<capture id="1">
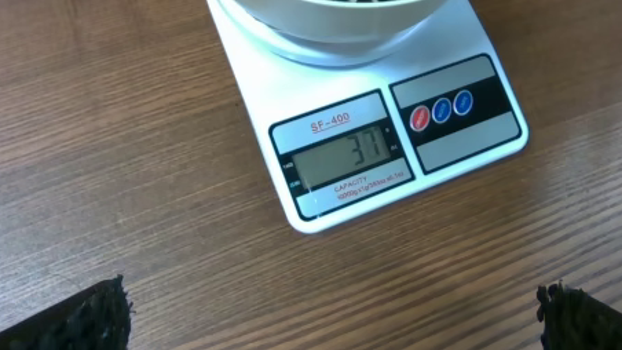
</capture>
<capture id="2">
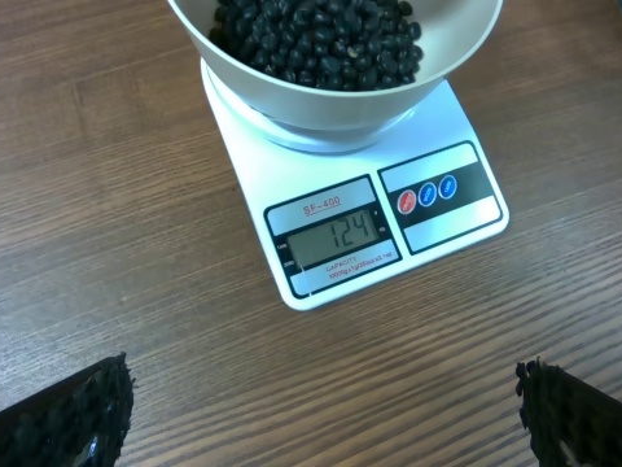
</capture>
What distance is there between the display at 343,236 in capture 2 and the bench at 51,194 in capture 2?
0.177 m
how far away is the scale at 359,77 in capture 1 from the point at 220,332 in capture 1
0.156 m
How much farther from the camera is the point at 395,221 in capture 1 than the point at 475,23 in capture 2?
0.054 m
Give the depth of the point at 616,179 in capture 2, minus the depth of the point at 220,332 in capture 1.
0.048 m
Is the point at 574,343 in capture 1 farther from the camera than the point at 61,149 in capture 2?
No
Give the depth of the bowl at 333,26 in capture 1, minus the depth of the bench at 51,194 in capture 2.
-0.072 m
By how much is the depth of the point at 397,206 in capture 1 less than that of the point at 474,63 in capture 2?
0.049 m
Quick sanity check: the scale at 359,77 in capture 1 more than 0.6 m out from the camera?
No
